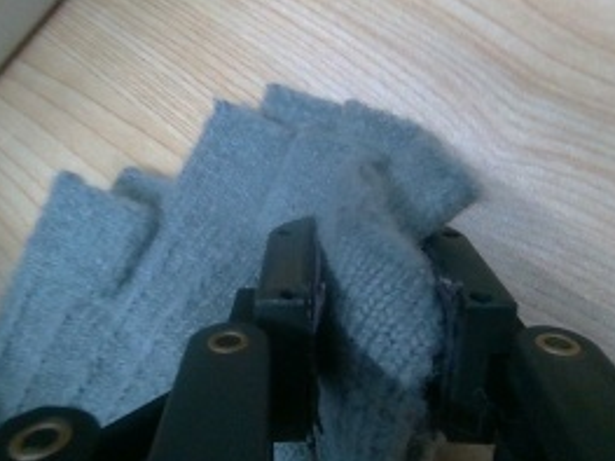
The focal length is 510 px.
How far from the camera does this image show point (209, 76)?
0.153 meters

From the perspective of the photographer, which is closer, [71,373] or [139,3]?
[71,373]

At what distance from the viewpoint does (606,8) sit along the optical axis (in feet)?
0.414

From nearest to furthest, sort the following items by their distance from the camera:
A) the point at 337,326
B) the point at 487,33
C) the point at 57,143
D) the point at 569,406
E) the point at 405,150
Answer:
the point at 569,406 < the point at 337,326 < the point at 405,150 < the point at 487,33 < the point at 57,143

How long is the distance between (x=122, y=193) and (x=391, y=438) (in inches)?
3.55

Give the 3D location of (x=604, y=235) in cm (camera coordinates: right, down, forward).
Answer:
(6.4, 0.1, 10.9)

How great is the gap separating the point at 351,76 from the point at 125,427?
4.23 inches

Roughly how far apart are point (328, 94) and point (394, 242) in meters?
0.067

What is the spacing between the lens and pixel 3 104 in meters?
0.173

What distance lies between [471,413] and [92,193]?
9.4 cm

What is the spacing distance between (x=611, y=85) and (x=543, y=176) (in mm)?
28

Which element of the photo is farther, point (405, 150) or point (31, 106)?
point (31, 106)

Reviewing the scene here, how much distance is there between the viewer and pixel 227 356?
0.066 meters

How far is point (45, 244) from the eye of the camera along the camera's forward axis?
121 mm

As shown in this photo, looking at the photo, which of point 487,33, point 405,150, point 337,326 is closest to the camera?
point 337,326

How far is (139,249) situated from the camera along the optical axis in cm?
11.5

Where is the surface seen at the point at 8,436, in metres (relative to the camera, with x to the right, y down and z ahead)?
(-0.033, 0.023, 0.056)

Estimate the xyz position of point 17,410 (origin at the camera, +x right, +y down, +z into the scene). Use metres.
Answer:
(-0.067, 0.042, 0.116)

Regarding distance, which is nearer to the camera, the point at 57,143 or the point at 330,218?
the point at 330,218

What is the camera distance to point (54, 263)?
0.391 ft

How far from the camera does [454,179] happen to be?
0.107 metres

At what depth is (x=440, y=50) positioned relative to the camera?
5.31 inches
